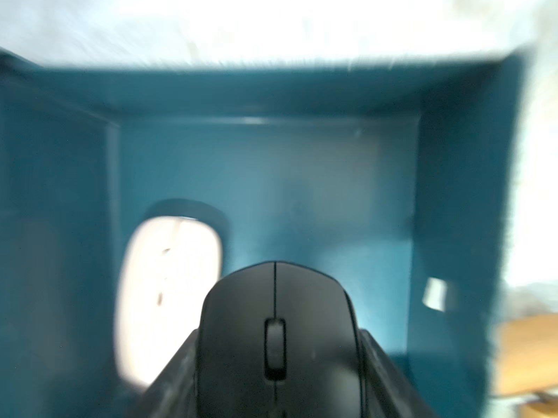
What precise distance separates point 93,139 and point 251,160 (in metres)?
0.093

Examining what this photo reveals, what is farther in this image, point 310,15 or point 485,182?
point 310,15

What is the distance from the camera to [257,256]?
16.0cm

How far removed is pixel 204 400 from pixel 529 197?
195 millimetres

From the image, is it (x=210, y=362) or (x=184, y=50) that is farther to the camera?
(x=184, y=50)

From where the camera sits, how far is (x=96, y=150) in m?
0.147

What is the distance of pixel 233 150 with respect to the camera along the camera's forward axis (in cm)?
15.8

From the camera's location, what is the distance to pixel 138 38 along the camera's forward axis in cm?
16.4

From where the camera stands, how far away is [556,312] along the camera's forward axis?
0.453 feet

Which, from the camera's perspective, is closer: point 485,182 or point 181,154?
point 485,182

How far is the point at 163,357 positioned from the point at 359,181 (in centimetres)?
15.4

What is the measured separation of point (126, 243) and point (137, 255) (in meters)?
0.026

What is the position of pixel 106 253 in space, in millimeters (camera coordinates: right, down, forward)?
(-110, 27, 157)

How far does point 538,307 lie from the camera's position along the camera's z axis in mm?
139

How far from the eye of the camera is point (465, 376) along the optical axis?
99 millimetres

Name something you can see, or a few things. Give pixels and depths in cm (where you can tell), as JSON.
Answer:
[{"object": "black mouse", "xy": [274, 300], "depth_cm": 7.7}, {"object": "pink mouse", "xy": [169, 290], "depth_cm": 14.0}, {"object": "drawer", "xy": [453, 172]}]

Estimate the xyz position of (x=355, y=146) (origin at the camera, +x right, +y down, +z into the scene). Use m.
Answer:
(0.049, -0.037, 0.148)

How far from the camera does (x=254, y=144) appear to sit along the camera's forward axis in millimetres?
156
